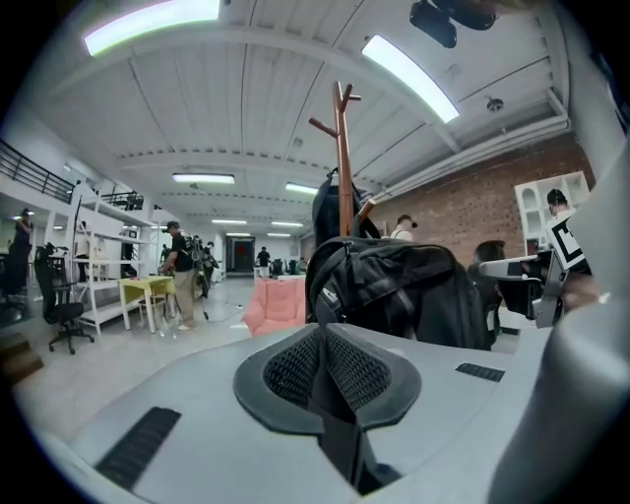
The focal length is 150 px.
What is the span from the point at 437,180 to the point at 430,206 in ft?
1.61

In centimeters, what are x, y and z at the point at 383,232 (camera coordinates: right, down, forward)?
(154.7, -43.4, 332.9)

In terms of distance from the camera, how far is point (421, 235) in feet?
8.25

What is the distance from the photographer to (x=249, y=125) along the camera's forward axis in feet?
5.13

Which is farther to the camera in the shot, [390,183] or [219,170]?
[390,183]

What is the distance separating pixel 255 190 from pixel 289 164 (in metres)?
1.45

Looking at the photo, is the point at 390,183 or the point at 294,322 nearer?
the point at 294,322

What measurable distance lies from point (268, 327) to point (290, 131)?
2468 mm

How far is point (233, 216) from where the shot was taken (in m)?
4.45

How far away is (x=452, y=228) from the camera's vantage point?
196.9 centimetres

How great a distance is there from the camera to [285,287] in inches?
68.18

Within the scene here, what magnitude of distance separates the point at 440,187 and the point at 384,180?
1279 millimetres

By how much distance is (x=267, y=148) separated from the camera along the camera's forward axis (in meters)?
2.07

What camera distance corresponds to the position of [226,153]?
2030 mm

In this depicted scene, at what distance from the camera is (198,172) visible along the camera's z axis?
6.743 feet

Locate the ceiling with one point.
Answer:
(246, 99)

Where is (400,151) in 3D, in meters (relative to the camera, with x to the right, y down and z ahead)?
(1.404, -1.711, 2.069)

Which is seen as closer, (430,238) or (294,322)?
(294,322)
